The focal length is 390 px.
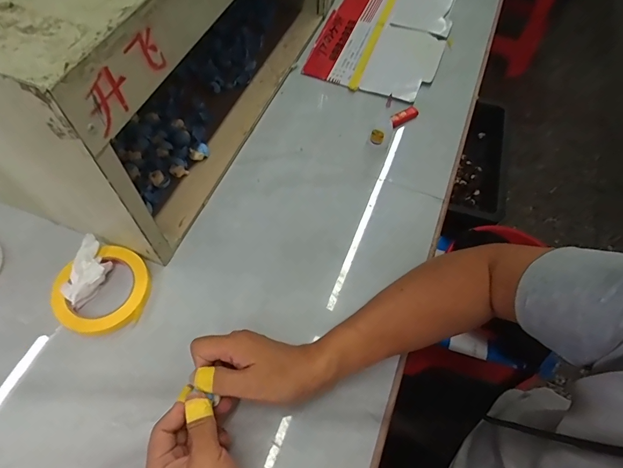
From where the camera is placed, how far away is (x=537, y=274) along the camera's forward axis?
36.7cm

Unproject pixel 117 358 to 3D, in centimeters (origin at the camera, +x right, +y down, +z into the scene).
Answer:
(-21.9, 14.0, 44.2)

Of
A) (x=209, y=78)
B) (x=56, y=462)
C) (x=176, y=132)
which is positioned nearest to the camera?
(x=56, y=462)

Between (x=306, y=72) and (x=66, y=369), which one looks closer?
(x=66, y=369)

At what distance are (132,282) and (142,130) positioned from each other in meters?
0.232

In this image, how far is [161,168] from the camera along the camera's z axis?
559 millimetres

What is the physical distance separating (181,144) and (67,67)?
29.3 centimetres

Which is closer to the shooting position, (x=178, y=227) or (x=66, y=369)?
(x=66, y=369)

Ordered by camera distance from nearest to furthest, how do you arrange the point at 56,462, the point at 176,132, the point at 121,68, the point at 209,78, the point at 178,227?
1. the point at 121,68
2. the point at 56,462
3. the point at 178,227
4. the point at 176,132
5. the point at 209,78

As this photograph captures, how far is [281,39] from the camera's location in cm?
70.7

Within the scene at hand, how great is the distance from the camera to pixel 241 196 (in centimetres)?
55.7

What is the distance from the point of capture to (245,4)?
699 mm

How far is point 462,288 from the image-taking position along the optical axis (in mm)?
424

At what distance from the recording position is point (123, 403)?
1.391 feet

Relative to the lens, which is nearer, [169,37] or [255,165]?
[169,37]

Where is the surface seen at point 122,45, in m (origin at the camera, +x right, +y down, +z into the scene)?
(-0.151, -0.150, 0.313)

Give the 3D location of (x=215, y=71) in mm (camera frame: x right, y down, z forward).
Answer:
(-159, -268, 646)

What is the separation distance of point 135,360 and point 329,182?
1.107ft

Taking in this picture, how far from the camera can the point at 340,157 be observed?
2.068ft

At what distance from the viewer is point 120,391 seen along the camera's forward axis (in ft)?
1.408

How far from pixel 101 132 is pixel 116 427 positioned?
0.995 feet

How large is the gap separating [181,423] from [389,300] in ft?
0.788

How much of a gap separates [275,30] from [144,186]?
1.240ft
